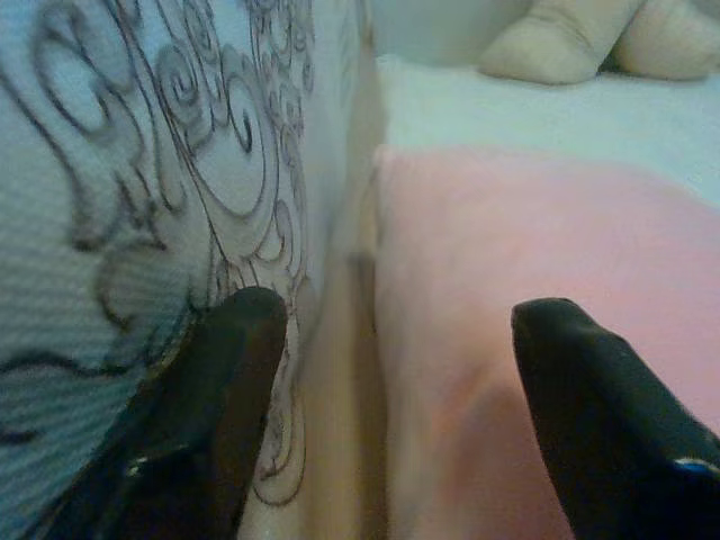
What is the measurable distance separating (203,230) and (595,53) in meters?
1.014

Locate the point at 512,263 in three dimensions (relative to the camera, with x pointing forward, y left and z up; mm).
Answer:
(182, -59, 2)

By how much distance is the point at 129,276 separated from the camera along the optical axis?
73 mm

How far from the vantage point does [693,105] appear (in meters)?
0.792

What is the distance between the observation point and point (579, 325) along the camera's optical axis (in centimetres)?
8.1

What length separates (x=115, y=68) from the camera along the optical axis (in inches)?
2.91

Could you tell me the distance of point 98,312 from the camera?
0.068 m

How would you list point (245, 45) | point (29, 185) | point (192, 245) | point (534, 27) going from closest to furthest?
point (29, 185)
point (192, 245)
point (245, 45)
point (534, 27)

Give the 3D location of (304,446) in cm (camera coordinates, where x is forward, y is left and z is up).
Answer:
(16.2, 2.1, -6.3)

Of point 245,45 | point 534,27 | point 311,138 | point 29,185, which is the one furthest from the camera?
point 534,27

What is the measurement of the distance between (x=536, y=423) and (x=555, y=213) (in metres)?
0.150

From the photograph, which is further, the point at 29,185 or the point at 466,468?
the point at 466,468

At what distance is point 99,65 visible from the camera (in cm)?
7.1

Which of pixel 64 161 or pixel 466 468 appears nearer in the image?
pixel 64 161

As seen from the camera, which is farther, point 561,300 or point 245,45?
point 245,45

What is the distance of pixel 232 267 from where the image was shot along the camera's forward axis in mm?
115

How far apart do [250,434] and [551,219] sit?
7.01 inches

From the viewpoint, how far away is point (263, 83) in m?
0.154

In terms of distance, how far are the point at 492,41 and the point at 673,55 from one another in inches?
13.54

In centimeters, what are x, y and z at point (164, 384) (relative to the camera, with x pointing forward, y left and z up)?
(7.0, 3.1, -1.8)

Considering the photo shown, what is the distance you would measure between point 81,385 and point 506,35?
3.345 ft

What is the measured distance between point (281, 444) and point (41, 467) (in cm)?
8.7

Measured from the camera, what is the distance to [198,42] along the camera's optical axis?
10.6 centimetres
